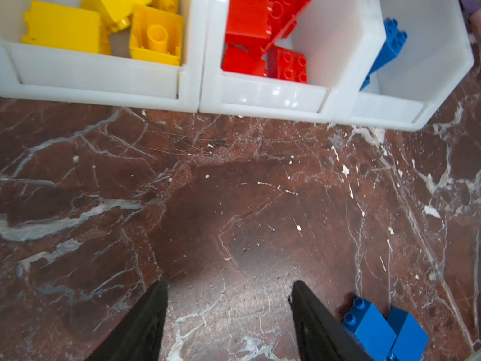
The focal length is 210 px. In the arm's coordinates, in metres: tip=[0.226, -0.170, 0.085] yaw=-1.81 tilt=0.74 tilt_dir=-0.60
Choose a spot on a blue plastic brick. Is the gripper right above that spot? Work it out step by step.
Blue plastic brick: pixel (365, 322)
Where the gripper would land: (199, 262)
Offset right in the picture ≈ 0.145 m
Offset up in the picture ≈ -0.051 m
Picture right, in the arm's axes = (cos(yaw), sin(yaw)) = (cos(-1.81), sin(-1.81)) = (-0.237, -0.972)
Picture up, in the arm's axes = (-sin(yaw), cos(yaw)) = (0.972, -0.237)
Move = offset right × picture right + offset up × picture up = 0.145 × (-0.237, -0.972) + (-0.051) × (0.972, -0.237) = (-0.084, -0.129) m
Goal = tip + move = (0.226, -0.170) + (-0.084, -0.129) = (0.142, -0.299) m
Distance to move = √((-0.084)² + (-0.129)²) = 0.154 m
Lined up (within 0.02 m)? 0.154 ≥ 0.02, so no
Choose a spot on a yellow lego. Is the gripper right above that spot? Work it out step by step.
Yellow lego: pixel (156, 30)
Where the gripper would land: (199, 262)
Offset right in the picture ≈ -0.042 m
Offset up in the picture ≈ 0.149 m
Picture right, in the arm's axes = (cos(yaw), sin(yaw)) = (cos(-1.81), sin(-1.81)) = (-0.237, -0.972)
Picture up, in the arm's axes = (-sin(yaw), cos(yaw)) = (0.972, -0.237)
Move = offset right × picture right + offset up × picture up = -0.042 × (-0.237, -0.972) + 0.149 × (0.972, -0.237) = (0.155, 0.006) m
Goal = tip + move = (0.226, -0.170) + (0.155, 0.006) = (0.381, -0.164) m
Distance to move = √(0.155² + 0.006²) = 0.155 m
Lined up (within 0.02 m)? 0.155 ≥ 0.02, so no
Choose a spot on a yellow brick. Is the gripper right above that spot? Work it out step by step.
Yellow brick: pixel (113, 2)
Where the gripper would land: (199, 262)
Offset right in the picture ≈ -0.069 m
Offset up in the picture ≈ 0.158 m
Picture right, in the arm's axes = (cos(yaw), sin(yaw)) = (cos(-1.81), sin(-1.81)) = (-0.237, -0.972)
Picture up, in the arm's axes = (-sin(yaw), cos(yaw)) = (0.972, -0.237)
Move = offset right × picture right + offset up × picture up = -0.069 × (-0.237, -0.972) + 0.158 × (0.972, -0.237) = (0.170, 0.030) m
Goal = tip + move = (0.226, -0.170) + (0.170, 0.030) = (0.396, -0.140) m
Distance to move = √(0.170² + 0.030²) = 0.173 m
Lined up (within 0.02 m)? 0.173 ≥ 0.02, so no
